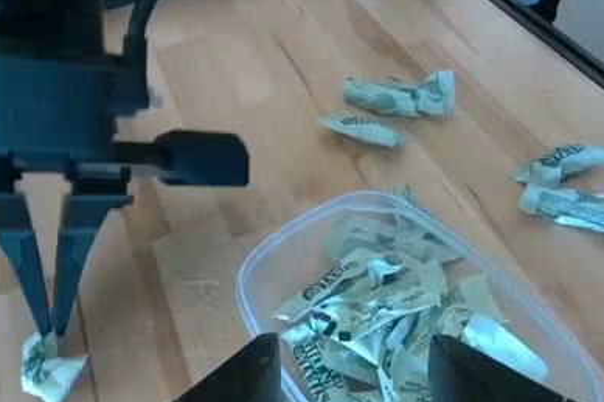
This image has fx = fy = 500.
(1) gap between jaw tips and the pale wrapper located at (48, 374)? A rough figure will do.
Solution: 18 cm
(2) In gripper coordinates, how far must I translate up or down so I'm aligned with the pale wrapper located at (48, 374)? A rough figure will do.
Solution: down: 7 cm
